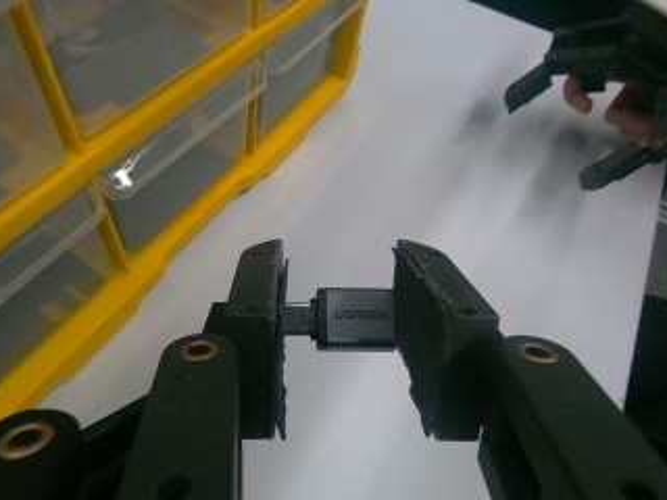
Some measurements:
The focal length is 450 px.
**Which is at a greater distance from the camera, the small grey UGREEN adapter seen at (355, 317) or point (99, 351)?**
Point (99, 351)

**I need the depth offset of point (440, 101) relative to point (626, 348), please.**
Around 11.5 centimeters

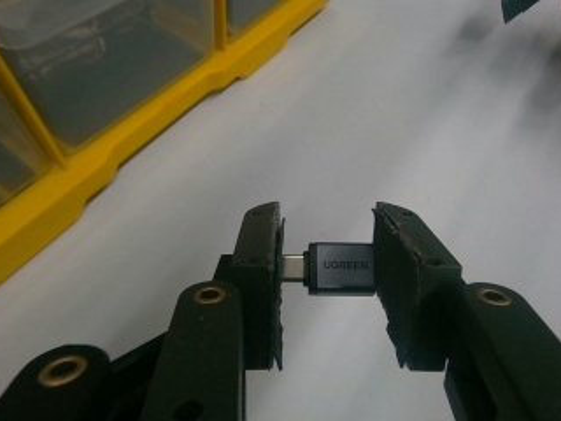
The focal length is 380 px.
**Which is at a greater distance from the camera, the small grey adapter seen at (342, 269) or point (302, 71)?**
Point (302, 71)

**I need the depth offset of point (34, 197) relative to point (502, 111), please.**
Around -10.4 centimeters

